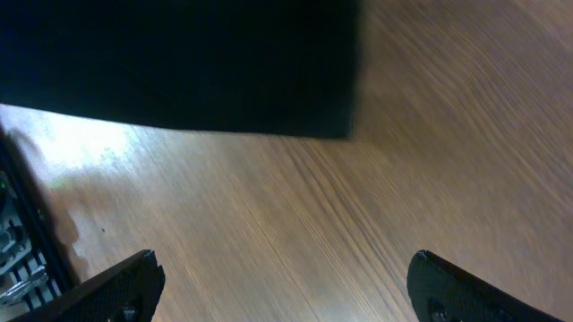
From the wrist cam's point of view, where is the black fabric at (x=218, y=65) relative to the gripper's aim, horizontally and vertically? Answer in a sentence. 82 millimetres to the left and 29 millimetres up should do it.
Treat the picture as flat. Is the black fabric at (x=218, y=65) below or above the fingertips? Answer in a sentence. The black fabric at (x=218, y=65) appears above the fingertips in the picture.
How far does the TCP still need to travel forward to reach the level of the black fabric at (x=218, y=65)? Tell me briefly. Around 297 millimetres forward.
